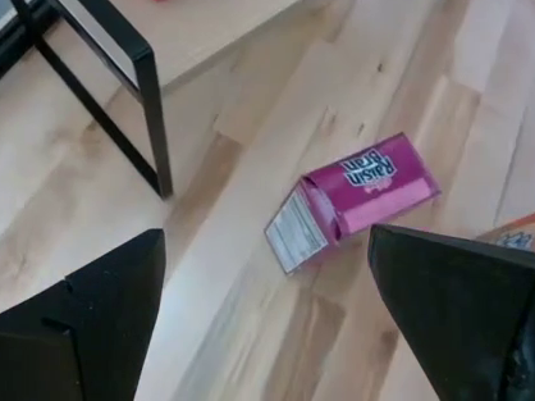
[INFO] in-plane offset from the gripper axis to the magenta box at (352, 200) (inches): right: 2.2, then down: 1.4
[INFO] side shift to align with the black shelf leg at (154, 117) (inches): left: 2.0
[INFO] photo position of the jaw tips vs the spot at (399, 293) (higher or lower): higher
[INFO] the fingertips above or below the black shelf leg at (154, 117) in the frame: below
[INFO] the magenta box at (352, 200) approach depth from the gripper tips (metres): 0.109
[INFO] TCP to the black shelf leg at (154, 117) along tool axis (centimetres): 13.2
